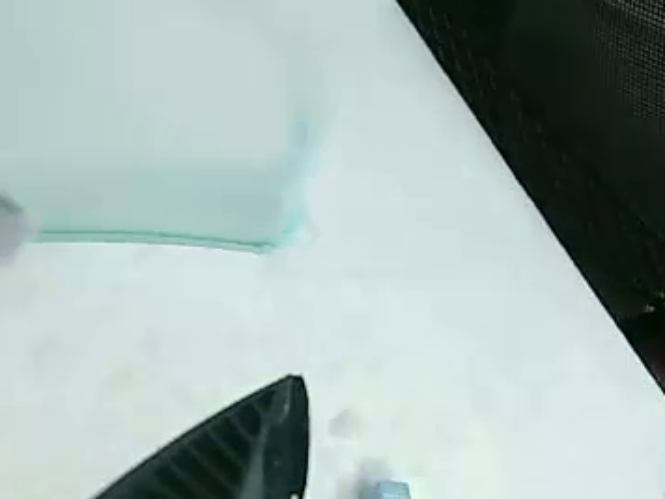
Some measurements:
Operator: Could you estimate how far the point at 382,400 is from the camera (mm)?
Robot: The camera is 385 mm from the point at 382,400.
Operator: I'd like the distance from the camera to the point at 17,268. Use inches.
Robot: Maybe 12.6 in.
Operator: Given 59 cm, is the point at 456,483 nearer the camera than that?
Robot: yes
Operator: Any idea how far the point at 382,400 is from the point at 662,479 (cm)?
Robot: Approximately 19.0 cm.
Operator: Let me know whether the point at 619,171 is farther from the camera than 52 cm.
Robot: yes
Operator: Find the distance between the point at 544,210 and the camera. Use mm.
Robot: About 747 mm from the camera.
